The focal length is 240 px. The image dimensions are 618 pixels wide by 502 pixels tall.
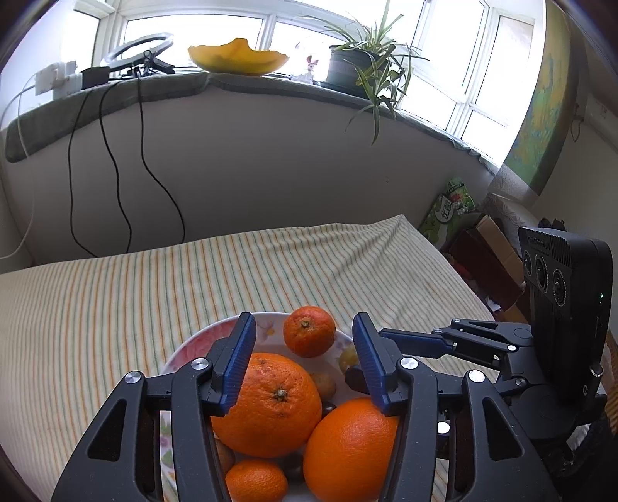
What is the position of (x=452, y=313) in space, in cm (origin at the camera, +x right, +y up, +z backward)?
(20.6, -7.9, -27.9)

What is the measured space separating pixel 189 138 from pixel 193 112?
0.045 metres

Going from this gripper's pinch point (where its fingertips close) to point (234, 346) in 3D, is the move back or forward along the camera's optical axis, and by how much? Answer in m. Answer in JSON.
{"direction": "back", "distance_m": 0.041}

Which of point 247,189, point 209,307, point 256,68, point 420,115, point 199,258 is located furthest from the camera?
point 420,115

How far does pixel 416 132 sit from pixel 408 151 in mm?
56

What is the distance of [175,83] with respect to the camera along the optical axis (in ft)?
0.803

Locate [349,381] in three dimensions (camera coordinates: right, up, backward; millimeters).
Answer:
(30, -82, -140)

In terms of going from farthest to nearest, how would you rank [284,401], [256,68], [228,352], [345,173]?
[345,173] > [256,68] > [284,401] > [228,352]

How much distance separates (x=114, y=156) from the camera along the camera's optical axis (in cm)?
25.9

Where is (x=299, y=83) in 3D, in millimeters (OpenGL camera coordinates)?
(-10, 303, -334)

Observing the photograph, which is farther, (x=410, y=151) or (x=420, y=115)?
(x=420, y=115)

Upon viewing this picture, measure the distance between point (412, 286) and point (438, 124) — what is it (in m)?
1.801

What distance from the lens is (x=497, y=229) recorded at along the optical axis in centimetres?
57.0

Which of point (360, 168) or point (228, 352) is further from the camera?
point (360, 168)

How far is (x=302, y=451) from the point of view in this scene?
0.404 ft

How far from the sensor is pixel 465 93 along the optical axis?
48.16 inches

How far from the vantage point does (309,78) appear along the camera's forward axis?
2.750 feet

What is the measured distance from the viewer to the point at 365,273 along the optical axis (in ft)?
0.997

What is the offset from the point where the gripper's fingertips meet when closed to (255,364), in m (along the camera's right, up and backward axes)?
(-0.030, -0.031, -0.002)

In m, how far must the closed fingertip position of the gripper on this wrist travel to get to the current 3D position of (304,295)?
0.128

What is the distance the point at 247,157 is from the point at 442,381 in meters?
0.417

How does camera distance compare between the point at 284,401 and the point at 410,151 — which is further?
the point at 410,151

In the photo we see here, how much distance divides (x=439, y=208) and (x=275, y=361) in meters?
0.782

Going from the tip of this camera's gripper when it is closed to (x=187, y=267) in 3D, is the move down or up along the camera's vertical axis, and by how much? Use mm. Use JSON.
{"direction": "up", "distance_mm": 23}

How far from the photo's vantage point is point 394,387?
0.237 feet

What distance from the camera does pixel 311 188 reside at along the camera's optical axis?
0.497 meters

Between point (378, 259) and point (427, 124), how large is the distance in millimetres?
447
